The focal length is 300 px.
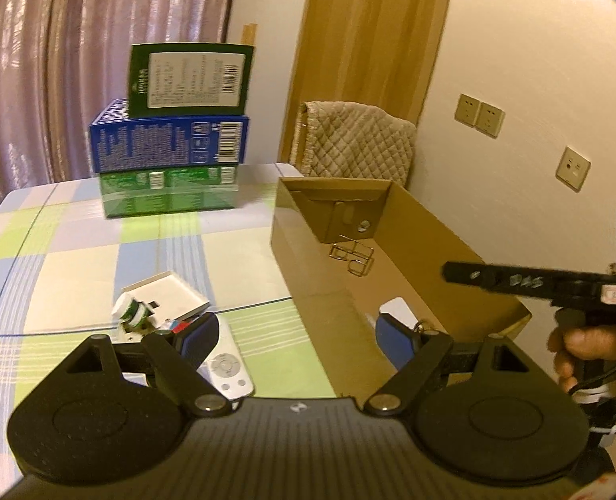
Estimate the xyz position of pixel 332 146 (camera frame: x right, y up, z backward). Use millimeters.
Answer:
(66, 280, -772)

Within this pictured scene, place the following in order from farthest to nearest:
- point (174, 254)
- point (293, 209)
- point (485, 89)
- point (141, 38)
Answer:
point (141, 38), point (485, 89), point (174, 254), point (293, 209)

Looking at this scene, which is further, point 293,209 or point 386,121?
point 386,121

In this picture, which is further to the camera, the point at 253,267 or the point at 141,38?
the point at 141,38

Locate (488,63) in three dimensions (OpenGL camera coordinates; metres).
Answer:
(0.547, 0.551, -0.639)

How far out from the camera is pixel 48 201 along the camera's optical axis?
0.47 metres

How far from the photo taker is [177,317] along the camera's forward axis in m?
0.33

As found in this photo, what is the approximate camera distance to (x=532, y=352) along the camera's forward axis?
66.7cm

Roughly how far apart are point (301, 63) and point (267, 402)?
2.506 feet

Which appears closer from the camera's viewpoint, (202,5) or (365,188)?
(365,188)

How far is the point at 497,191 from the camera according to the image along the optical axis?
0.73 meters

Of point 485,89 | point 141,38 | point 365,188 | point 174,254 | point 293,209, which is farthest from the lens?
point 141,38

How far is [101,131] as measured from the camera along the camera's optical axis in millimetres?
371

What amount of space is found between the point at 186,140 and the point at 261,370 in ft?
1.25

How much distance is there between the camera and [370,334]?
0.23 metres

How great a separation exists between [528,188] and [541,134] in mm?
160

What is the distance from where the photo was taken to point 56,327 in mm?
279

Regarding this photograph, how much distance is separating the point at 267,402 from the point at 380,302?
410 mm

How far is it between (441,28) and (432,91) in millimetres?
239

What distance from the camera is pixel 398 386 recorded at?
6.7 cm

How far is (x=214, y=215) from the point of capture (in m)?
0.55

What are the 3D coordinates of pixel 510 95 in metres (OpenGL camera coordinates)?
(0.580, 0.434, -0.618)

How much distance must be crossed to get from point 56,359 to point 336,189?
479 mm
